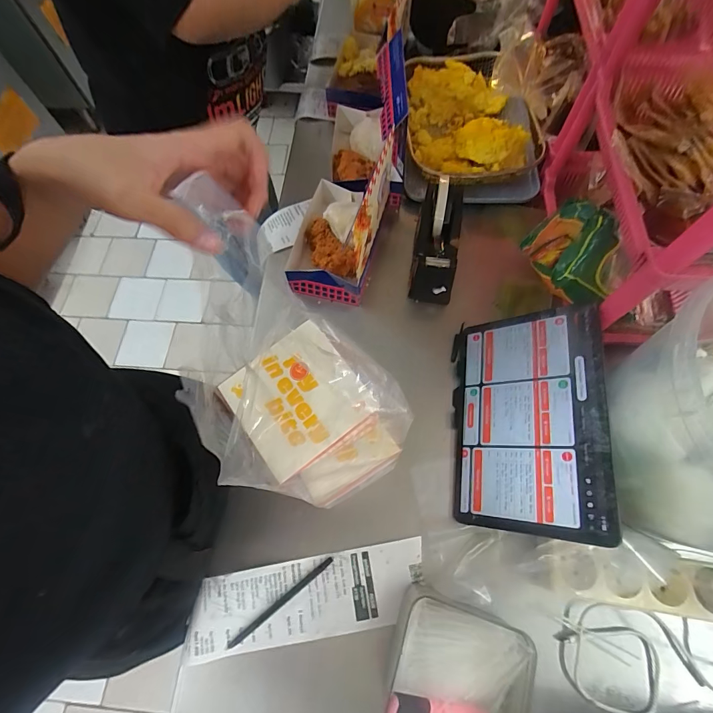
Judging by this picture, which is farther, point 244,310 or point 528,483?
point 244,310

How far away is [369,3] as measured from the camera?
0.698 meters

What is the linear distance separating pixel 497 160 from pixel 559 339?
0.313 m

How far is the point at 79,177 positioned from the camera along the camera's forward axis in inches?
8.49

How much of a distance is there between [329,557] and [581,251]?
46.6 centimetres

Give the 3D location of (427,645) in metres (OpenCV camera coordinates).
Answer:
(0.069, 0.280, 0.362)

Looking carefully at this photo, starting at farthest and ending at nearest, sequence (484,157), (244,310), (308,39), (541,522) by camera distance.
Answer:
1. (308,39)
2. (244,310)
3. (484,157)
4. (541,522)

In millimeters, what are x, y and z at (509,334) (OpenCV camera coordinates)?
(194, -28, 476)

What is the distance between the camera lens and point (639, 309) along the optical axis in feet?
1.747

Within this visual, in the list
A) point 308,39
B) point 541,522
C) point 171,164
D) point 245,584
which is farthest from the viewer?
point 308,39

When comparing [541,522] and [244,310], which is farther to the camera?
[244,310]

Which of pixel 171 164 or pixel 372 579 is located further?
pixel 372 579

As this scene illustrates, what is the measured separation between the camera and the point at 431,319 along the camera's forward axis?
61.8cm

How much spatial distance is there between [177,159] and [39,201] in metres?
0.103

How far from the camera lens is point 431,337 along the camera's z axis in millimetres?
639

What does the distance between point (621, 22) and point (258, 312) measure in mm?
599

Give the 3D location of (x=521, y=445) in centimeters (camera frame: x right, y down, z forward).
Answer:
(18.3, 9.9, 41.5)

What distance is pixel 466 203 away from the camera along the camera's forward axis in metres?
0.605

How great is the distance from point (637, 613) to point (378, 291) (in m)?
0.517

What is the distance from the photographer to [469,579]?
40.7 cm

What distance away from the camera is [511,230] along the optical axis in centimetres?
60.3

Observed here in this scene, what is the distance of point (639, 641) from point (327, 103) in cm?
86.6

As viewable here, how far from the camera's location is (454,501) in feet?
1.453
